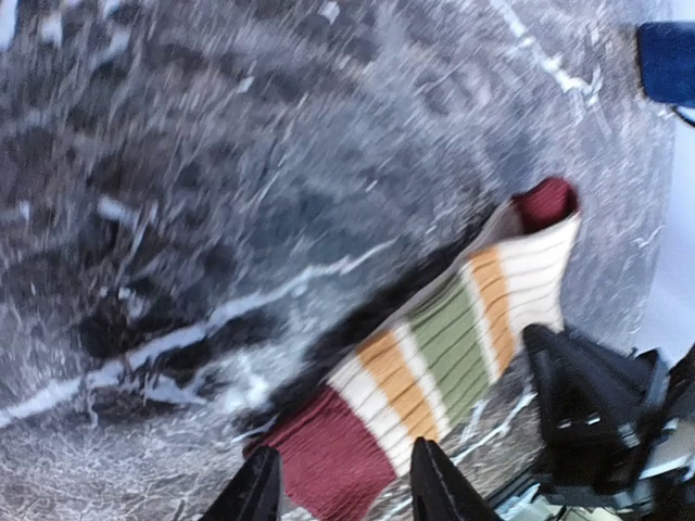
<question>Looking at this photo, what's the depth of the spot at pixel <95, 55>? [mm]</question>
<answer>About 66 mm.</answer>
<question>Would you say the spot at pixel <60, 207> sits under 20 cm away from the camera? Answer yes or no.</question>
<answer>Yes.</answer>
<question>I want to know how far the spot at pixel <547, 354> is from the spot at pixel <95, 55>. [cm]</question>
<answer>About 22.8 cm.</answer>
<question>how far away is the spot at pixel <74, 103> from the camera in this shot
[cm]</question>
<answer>About 6.7 cm.</answer>
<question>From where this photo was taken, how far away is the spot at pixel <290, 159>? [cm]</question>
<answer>About 10.1 cm.</answer>
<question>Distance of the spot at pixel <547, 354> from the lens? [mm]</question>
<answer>About 178 mm.</answer>
